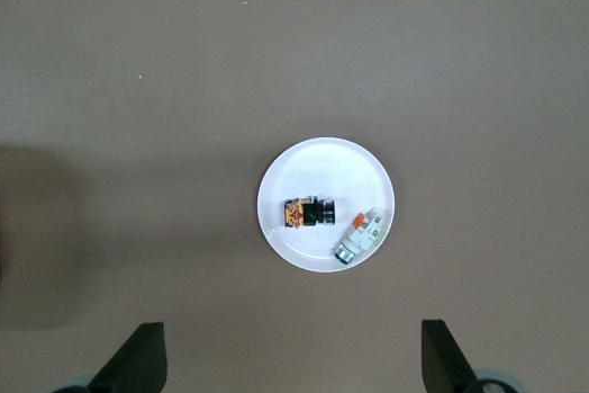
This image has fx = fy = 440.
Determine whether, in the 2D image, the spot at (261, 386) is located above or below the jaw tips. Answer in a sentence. The spot at (261, 386) appears below the jaw tips in the 2D image.
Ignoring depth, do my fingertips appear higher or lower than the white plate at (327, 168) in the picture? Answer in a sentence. The fingertips are lower in the picture.
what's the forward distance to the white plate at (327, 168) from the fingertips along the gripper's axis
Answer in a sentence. In the gripper's forward direction, the gap from the tips to the white plate at (327, 168) measures 0.432 meters.
